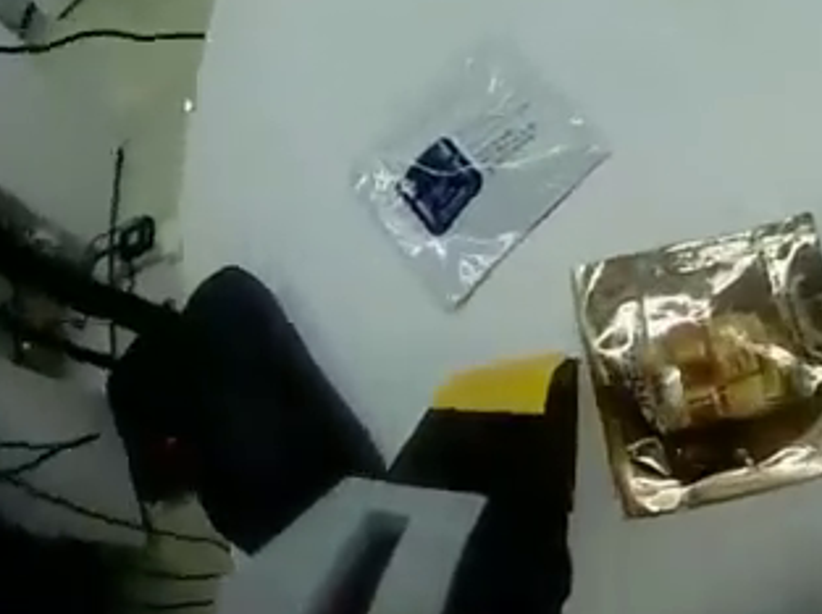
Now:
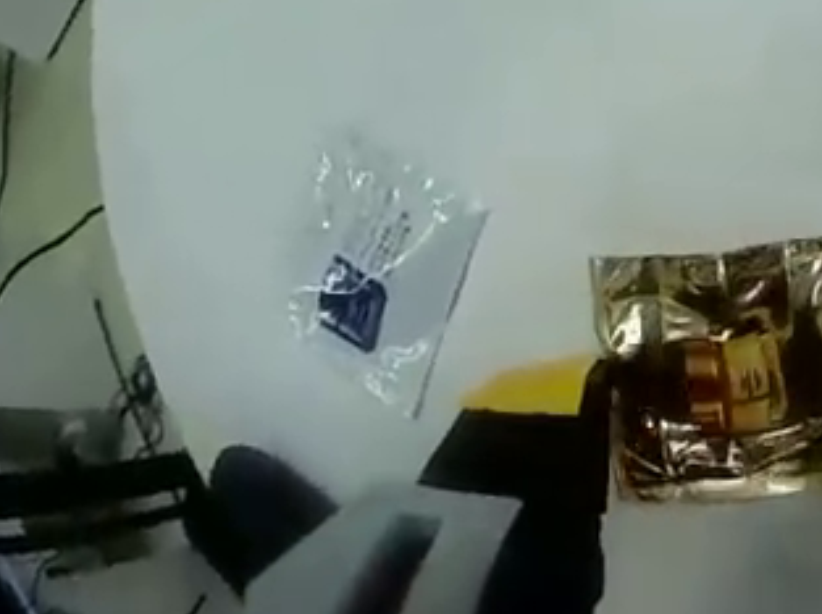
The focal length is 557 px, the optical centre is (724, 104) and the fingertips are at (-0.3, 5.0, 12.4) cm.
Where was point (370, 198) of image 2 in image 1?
[504, 102]
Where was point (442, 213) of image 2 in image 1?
[573, 136]
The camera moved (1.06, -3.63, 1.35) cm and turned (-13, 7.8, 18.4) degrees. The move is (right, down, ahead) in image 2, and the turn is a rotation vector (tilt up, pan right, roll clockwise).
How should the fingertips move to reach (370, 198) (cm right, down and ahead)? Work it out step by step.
Match in image 1: (504, 102)
Lens distortion: too large to triangulate
Depth by eye: about 13.2 cm
Right of the camera: about -9.9 cm
Down from the camera: about 2.6 cm
Offset = (right, down, depth) - fingertips = (-9.9, 2.6, 13.2) - (-0.3, 5.0, 12.4) = (-9.6, -2.4, 0.8) cm
Would the fingertips close on that exact spot? no
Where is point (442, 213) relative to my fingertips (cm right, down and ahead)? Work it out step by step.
Match in image 1: (573, 136)
Lens distortion: significant, but it mostly cancels in the depth
Corrected for the turn = (573, 136) rotated by (13, -7.8, -18.4) degrees = (487, 71)
Shift in y = 71 - 213 = -142 px
Pixels from centre = 71 - 104 = -33 px
Depth = (focal length * move down - pixels from centre * move ahead) / shift = (557 * (-3.63) - (-33) * 1.35) / (-142) = (-2021.91 - (-44.55)) / (-142) = -1977.36 / (-142) = 13.9 cm
Right of the camera: about -7.9 cm
Down from the camera: about 3.0 cm
Offset = (right, down, depth) - fingertips = (-7.9, 3.0, 13.9) - (-0.3, 5.0, 12.4) = (-7.6, -2.0, 1.5) cm
Would the fingertips close on that exact spot? no
